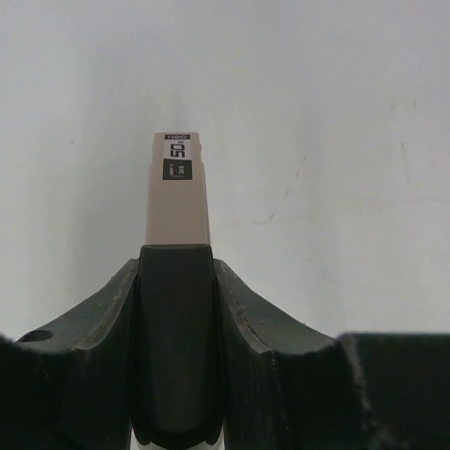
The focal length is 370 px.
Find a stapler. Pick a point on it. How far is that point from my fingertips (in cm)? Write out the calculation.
Where the fingertips would meet: at (176, 268), depth ≈ 14.9 cm
Stapler: at (177, 187), depth ≈ 17.2 cm
Ahead = object depth - fingertip depth = 17.2 - 14.9 = 2.3 cm
Right of the fingertips ≈ 0.0 cm
Down from the fingertips ≈ -3.5 cm
Straight-line distance = √(ahead² + right² + down²) = √(2.3² + 0.0² + (-3.5)²) = 4.2 cm
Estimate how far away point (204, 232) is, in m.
0.157
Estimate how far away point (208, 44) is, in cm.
28.6
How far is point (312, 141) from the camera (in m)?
0.258
